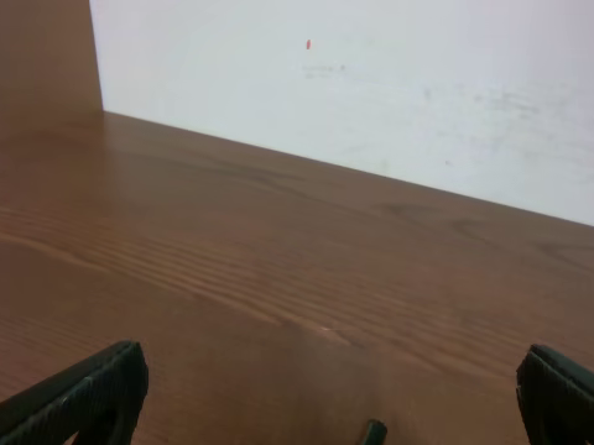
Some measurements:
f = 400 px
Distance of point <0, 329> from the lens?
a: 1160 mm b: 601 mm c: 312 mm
c

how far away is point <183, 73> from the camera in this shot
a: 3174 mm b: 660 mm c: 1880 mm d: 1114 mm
b

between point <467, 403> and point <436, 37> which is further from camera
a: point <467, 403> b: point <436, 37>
b

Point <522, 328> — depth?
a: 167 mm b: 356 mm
b

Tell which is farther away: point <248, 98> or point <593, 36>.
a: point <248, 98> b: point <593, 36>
a

